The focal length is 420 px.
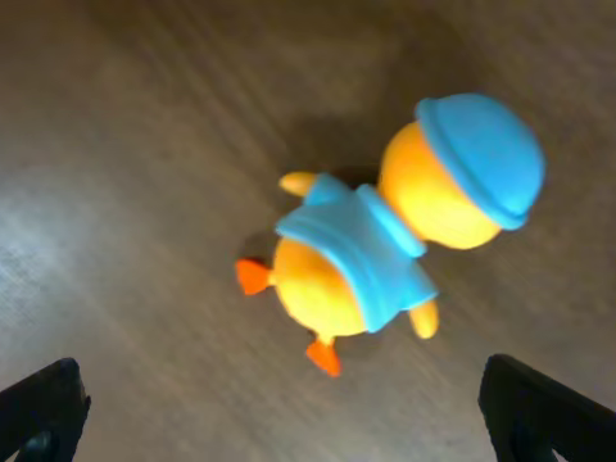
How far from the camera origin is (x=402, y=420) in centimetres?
19.0

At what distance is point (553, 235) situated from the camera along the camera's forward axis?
18.1 cm

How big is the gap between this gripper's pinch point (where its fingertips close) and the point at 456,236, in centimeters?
8.1

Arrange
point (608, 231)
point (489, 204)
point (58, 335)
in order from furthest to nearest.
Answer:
point (58, 335), point (608, 231), point (489, 204)

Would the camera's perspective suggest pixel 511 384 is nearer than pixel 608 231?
Yes

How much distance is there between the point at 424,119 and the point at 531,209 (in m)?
0.079

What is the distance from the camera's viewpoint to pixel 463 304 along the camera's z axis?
0.608 feet

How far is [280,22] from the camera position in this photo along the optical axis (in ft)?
0.604

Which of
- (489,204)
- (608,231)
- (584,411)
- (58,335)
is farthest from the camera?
(58,335)

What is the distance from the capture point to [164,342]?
196 millimetres

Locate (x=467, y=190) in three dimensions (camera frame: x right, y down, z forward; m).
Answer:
(0.049, -0.012, 0.130)

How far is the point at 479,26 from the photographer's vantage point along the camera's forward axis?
17.9 centimetres

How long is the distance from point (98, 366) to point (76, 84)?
137 mm

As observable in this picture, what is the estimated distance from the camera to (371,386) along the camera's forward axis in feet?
0.623

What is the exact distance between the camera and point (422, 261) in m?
0.185

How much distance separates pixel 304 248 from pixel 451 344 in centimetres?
8.8

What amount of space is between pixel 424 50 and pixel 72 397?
0.584 feet

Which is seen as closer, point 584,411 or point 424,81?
point 584,411

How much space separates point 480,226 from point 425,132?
36mm

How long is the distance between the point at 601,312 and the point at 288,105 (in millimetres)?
161

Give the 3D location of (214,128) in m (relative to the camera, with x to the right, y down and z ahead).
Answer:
(-0.043, -0.047, 0.189)

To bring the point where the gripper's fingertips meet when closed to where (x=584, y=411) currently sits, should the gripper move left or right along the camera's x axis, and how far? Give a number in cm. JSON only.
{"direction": "right", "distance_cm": 5.0}

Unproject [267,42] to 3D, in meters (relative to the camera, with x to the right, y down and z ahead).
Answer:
(-0.018, -0.084, 0.185)

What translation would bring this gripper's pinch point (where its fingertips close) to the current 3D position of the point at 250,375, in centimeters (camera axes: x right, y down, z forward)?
(-2.1, 3.4, 9.9)

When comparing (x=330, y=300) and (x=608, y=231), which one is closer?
(x=330, y=300)

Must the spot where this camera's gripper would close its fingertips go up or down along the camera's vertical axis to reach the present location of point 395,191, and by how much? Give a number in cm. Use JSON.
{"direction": "up", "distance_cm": 4.8}

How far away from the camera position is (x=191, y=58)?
188mm
